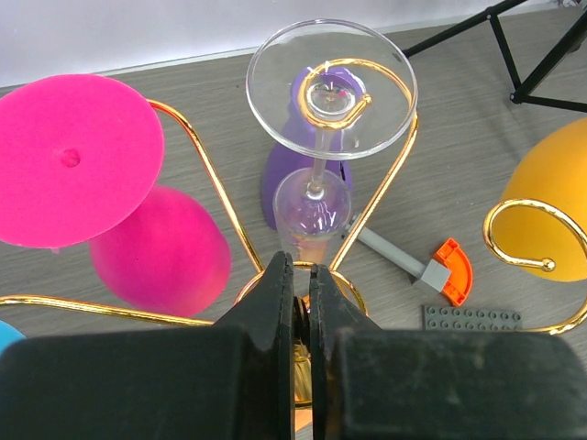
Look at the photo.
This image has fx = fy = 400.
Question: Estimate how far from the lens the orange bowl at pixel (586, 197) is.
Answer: 21.0 centimetres

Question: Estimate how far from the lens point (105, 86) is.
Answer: 16.8 centimetres

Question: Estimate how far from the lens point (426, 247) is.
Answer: 52.1 centimetres

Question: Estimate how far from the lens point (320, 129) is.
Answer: 16.9 centimetres

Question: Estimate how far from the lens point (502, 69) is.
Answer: 65.7 centimetres

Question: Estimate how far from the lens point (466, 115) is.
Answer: 61.2 centimetres

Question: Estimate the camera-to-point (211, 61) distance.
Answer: 61.3 centimetres

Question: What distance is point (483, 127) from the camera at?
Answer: 60.5 centimetres

